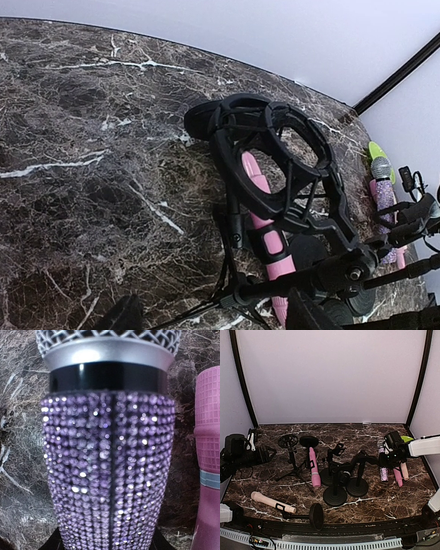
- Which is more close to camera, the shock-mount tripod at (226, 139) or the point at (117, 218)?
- the shock-mount tripod at (226, 139)
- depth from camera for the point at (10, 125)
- ~23.8 centimetres
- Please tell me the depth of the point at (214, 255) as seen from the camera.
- ~29.6 centimetres
